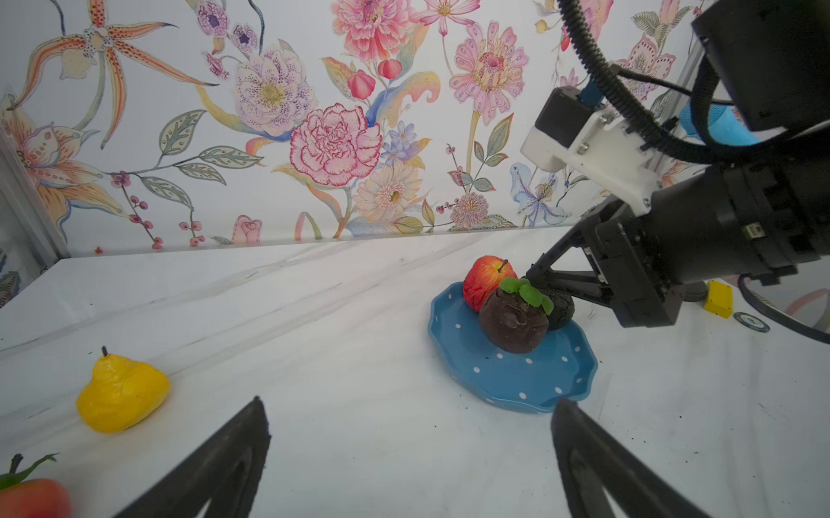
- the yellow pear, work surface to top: 5.5 cm
